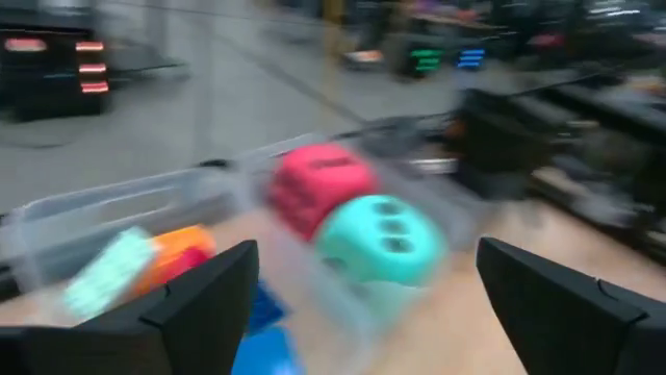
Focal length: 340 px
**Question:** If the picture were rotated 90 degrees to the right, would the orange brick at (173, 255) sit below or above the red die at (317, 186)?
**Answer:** Above.

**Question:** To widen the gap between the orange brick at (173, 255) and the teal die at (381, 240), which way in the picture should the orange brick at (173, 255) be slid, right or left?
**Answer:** Left.

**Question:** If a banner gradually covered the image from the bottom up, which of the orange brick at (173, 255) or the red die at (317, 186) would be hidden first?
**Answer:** The orange brick.

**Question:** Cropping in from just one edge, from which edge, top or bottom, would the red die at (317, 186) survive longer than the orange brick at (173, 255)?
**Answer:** Bottom.

